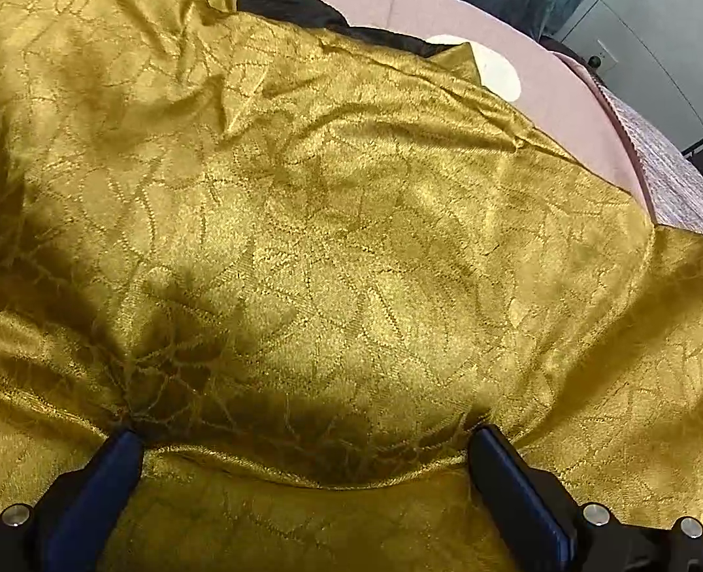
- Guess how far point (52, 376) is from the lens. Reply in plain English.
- Its depth is about 3.2 inches.
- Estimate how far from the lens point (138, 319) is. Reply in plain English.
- About 3.4 inches from the camera.
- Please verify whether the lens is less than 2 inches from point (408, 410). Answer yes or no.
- no
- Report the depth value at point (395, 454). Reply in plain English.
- Somewhere near 4.1 inches.
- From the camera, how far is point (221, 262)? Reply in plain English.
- The depth is 3.7 inches.
